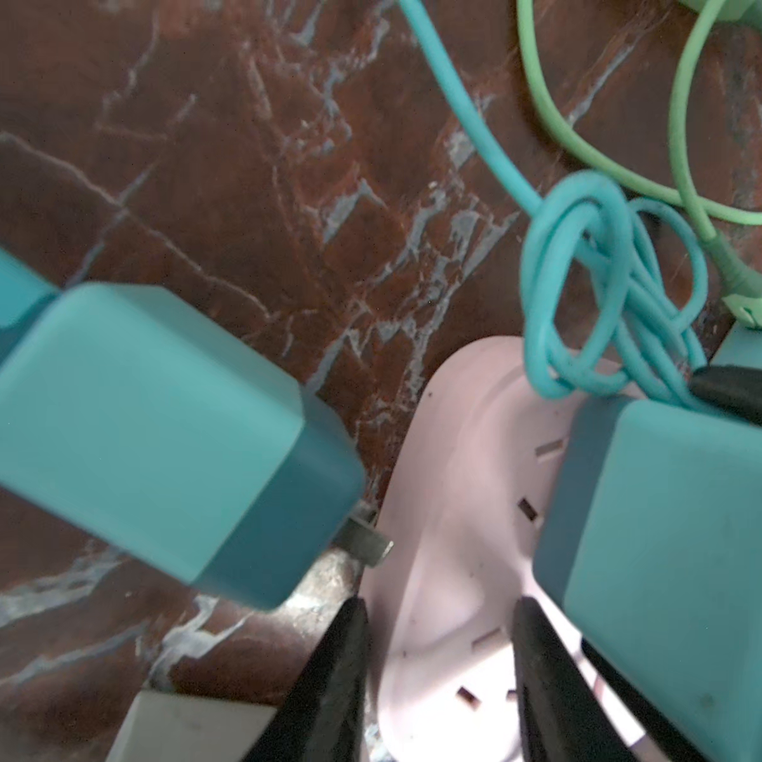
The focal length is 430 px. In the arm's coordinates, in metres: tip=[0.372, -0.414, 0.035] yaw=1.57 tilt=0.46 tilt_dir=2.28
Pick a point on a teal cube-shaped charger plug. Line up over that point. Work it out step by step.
Teal cube-shaped charger plug: pixel (706, 560)
Where the gripper would land: (438, 626)
Offset right in the picture ≈ 0.022 m
Offset up in the picture ≈ 0.034 m
Picture right, in the arm's axes = (cos(yaw), sin(yaw)) = (cos(1.57), sin(1.57)) = (0.001, 1.000)
Picture up, in the arm's axes = (-sin(yaw), cos(yaw)) = (-1.000, 0.001)
Move = offset right · picture right + offset up · picture up = 0.022 · (0.001, 1.000) + 0.034 · (-1.000, 0.001) = (-0.034, 0.022) m
New position = tip + move = (0.372, -0.414) + (-0.034, 0.022) = (0.338, -0.392) m
Length of the move = √((-0.034)² + 0.022²) = 0.040 m
Lined up to begin with (within 0.02 m)? 0.040 ≥ 0.02, so no
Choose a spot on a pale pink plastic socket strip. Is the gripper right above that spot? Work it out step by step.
Pale pink plastic socket strip: pixel (449, 528)
Where the gripper would land: (438, 626)
Offset right in the picture ≈ 0.001 m
Offset up in the picture ≈ 0.024 m
Picture right, in the arm's axes = (cos(yaw), sin(yaw)) = (cos(1.57), sin(1.57)) = (0.001, 1.000)
Picture up, in the arm's axes = (-sin(yaw), cos(yaw)) = (-1.000, 0.001)
Move = offset right · picture right + offset up · picture up = 0.001 · (0.001, 1.000) + 0.024 · (-1.000, 0.001) = (-0.024, 0.001) m
New position = tip + move = (0.372, -0.414) + (-0.024, 0.001) = (0.348, -0.413) m
Length of the move = √((-0.024)² + 0.001²) = 0.024 m
Lined up (within 0.02 m)? 0.024 ≥ 0.02, so no
